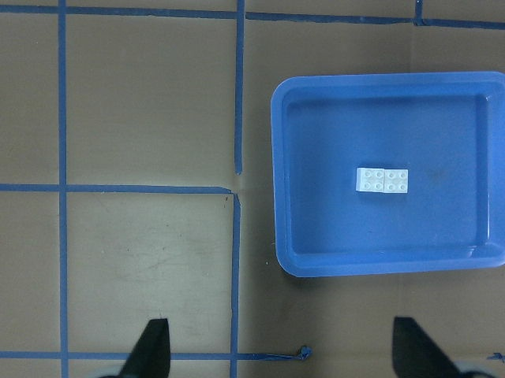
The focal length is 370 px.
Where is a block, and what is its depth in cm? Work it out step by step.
Position in the image: (368, 177)
Edge pixels: (357, 179), (383, 179)
Size in pixels = 383 - 357 = 26 px
Real size ≈ 3.5 cm
Depth = focal length × real size / size in pixels = 370 × 3.5 / 26 = 49.8 cm
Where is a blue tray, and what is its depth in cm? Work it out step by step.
Position in the image: (432, 125)
Edge pixels: (387, 75), (393, 271)
Size in pixels = √((393 - 387)² + (271 - 75)²) = 196 px
Real size ≈ 26.3 cm
Depth = focal length × real size / size in pixels = 370 × 26.3 / 196 = 49.6 cm
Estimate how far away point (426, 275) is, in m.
0.53
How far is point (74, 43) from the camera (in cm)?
49.5
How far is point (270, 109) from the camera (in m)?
0.51
